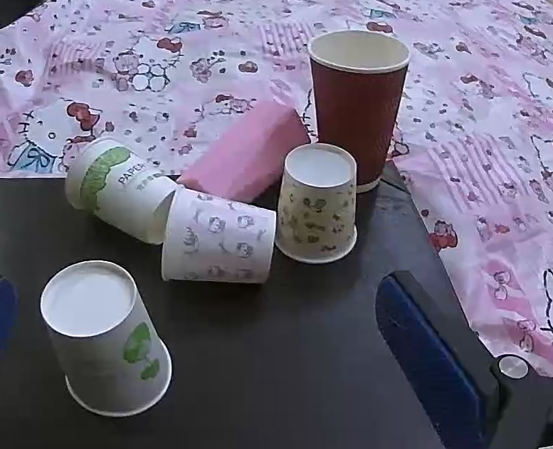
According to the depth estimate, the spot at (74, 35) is 61 cm from the camera.
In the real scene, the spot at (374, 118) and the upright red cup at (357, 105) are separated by 2 cm, point to point.
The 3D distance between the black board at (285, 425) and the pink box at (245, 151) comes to 21 cm.
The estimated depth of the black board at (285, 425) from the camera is 25 cm.
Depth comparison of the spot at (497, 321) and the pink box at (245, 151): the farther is the pink box at (245, 151).
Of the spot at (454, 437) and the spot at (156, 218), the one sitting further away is the spot at (156, 218).
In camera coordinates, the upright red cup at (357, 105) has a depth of 33 cm.
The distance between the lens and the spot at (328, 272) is 33 cm.
